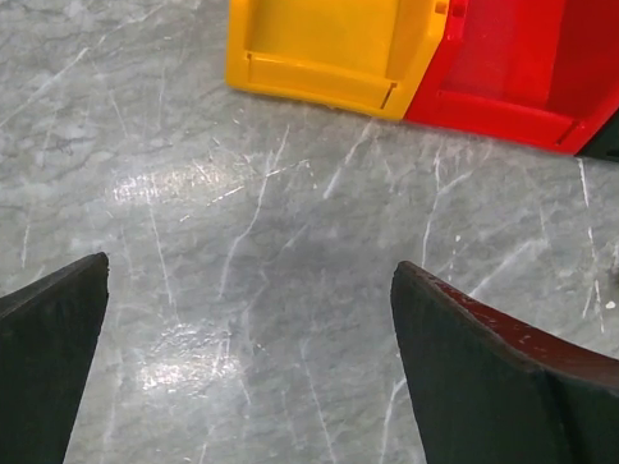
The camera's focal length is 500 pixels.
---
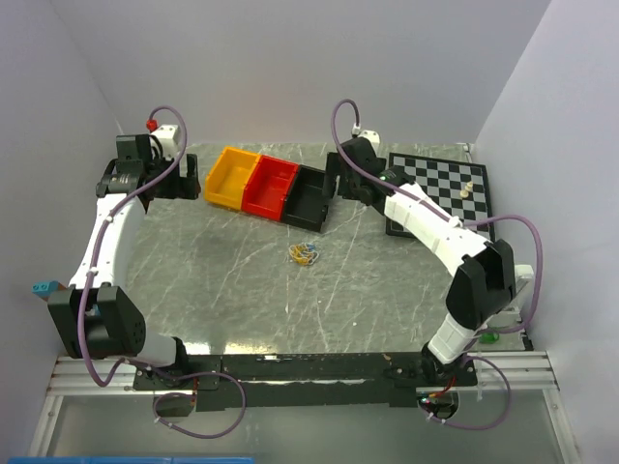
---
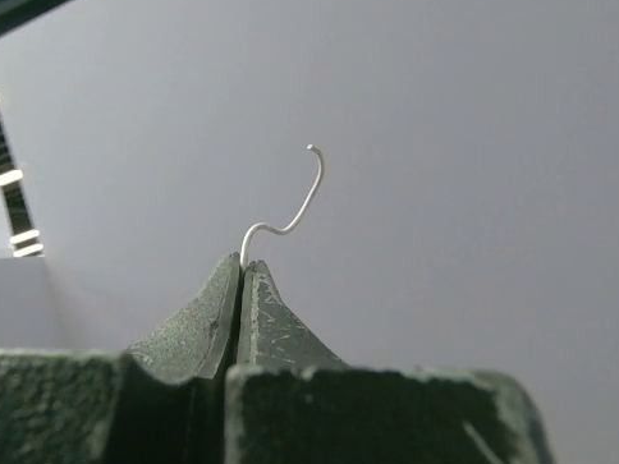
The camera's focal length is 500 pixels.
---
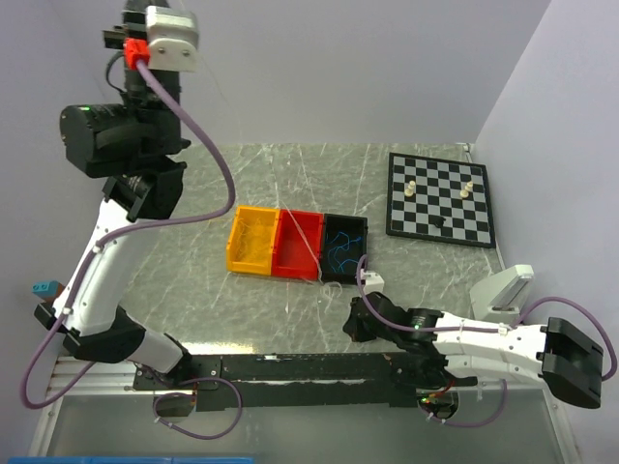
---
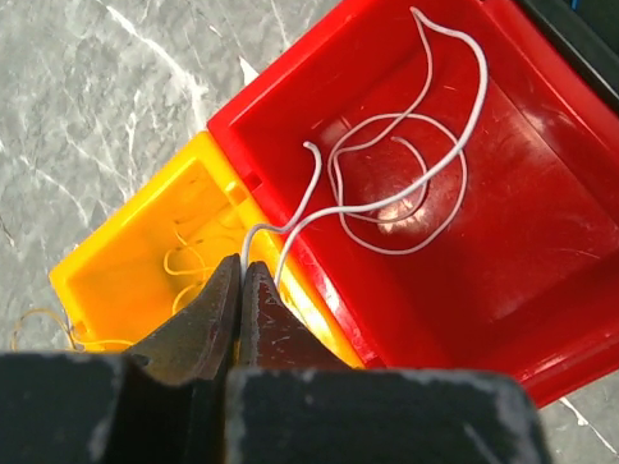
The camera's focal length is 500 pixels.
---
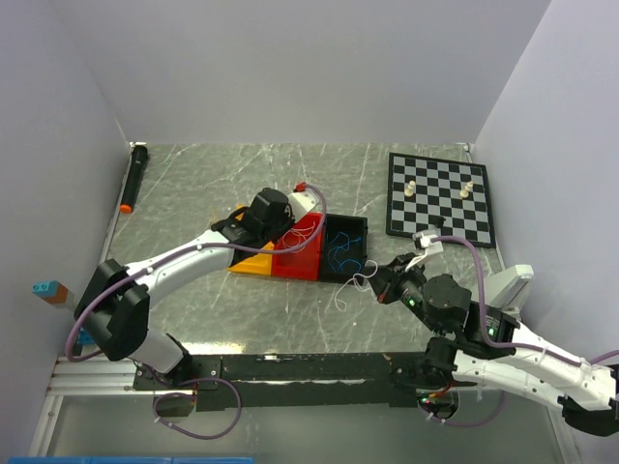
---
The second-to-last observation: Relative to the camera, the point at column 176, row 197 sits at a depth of 23.8cm.
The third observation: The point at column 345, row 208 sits 60.1cm from the camera.
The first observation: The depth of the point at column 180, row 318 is 35.2cm.
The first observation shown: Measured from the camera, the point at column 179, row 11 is 33.8cm away.
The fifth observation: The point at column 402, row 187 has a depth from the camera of 26.5cm.
